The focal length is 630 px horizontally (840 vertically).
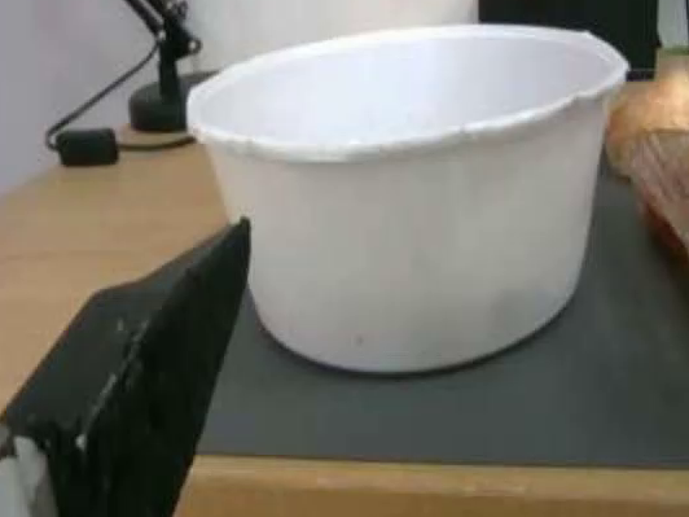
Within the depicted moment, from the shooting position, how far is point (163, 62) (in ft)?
2.55

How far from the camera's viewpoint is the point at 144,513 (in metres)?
0.10

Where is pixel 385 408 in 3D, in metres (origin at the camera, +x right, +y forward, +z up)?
(0.020, 0.302, -0.054)

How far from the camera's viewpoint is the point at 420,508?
0.892 feet

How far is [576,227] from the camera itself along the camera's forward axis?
0.994ft

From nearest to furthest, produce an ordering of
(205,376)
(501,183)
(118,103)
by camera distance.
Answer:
1. (205,376)
2. (501,183)
3. (118,103)

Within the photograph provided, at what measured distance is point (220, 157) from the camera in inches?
11.78

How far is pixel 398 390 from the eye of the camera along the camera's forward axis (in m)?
0.31

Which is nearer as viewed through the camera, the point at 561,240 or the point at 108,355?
the point at 108,355

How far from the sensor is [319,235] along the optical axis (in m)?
0.28

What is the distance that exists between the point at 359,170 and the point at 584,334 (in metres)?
0.14

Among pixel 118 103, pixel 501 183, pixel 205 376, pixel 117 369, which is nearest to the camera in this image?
pixel 117 369

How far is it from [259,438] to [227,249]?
0.627ft

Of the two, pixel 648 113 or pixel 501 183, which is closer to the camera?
pixel 501 183

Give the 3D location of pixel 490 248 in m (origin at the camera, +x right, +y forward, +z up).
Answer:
(0.064, 0.270, 0.004)

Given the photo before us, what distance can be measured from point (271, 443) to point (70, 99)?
82.8 centimetres

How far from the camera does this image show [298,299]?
1.010 feet

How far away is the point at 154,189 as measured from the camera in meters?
0.59

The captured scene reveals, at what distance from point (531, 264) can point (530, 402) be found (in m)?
0.05

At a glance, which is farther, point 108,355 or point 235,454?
point 235,454

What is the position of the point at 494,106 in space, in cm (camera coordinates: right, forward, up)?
(10.2, 41.7, 7.7)

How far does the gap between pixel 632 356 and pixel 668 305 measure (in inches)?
1.78

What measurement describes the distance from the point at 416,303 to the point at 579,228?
0.304 ft
